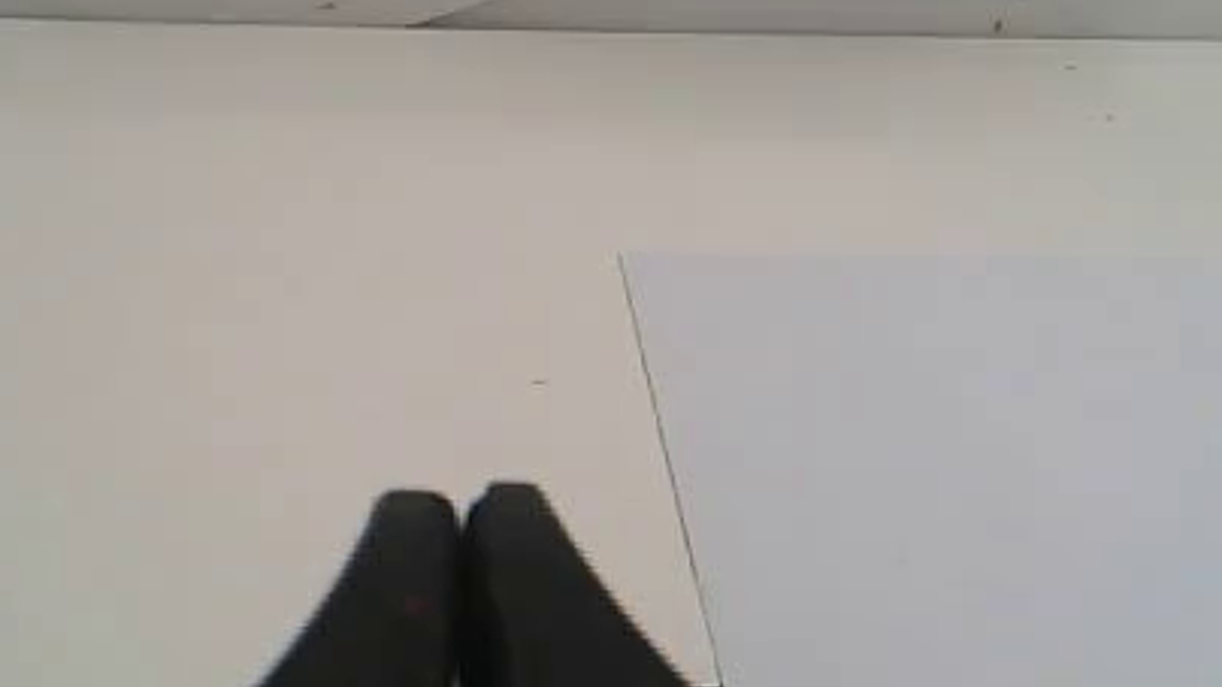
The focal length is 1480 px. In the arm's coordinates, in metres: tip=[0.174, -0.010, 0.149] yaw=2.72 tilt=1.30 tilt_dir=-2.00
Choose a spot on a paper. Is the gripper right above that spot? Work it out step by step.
Paper: pixel (1045, 488)
Spot straight below the gripper: below the image
Error right in the image ≈ 0.184 m
Error up in the image ≈ 0.238 m
Image right, in the arm's axes = (cos(yaw), sin(yaw)) = (cos(2.72), sin(2.72)) = (-0.912, 0.409)
Image up, in the arm's axes = (-sin(yaw), cos(yaw)) = (-0.409, -0.912)
Move = error right · image right + error up · image up = 0.184 · (-0.912, 0.409) + 0.238 · (-0.409, -0.912) = (-0.265, -0.142) m
Target = tip + move = (0.174, -0.010) + (-0.265, -0.142) = (-0.091, -0.152) m
Distance to move = √((-0.265)² + (-0.142)²) = 0.301 m
Lined up (within 0.02 m)? 0.301 ≥ 0.02, so no
